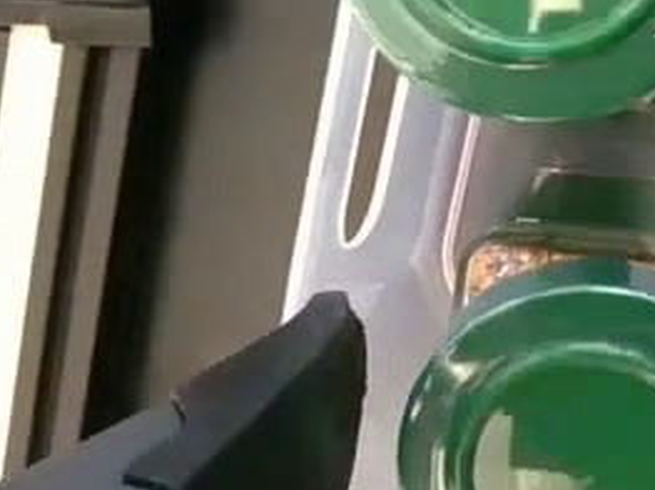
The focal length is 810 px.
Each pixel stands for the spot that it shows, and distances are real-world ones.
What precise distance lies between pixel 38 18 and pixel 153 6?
0.081 feet

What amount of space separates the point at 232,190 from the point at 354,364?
0.130m

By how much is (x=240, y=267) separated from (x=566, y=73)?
0.511 ft

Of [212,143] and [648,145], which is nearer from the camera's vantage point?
[648,145]

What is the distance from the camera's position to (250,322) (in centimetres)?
22.8

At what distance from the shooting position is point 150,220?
0.745 feet

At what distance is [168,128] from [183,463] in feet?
0.537

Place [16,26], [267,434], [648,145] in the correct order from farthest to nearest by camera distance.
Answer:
[16,26] → [648,145] → [267,434]

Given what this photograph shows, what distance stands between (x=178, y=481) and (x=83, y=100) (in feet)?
0.514

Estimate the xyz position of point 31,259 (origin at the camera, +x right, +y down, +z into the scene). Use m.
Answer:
(-0.070, 0.003, 0.218)

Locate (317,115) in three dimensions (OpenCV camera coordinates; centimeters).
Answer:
(-0.2, -3.3, 21.1)

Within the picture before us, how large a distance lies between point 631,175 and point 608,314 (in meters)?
0.114

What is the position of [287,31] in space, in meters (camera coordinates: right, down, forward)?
(-0.010, -0.055, 0.210)

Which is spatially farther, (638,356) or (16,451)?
(16,451)

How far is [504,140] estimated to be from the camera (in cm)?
19.6

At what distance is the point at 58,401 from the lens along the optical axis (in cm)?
22.8

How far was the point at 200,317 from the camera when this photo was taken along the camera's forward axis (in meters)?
0.233

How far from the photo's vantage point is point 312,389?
0.086m

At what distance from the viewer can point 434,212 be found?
0.204 meters

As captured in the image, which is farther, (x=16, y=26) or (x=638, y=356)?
(x=16, y=26)

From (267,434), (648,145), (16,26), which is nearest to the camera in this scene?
(267,434)

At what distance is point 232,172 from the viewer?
222 millimetres

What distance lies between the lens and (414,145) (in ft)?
0.665
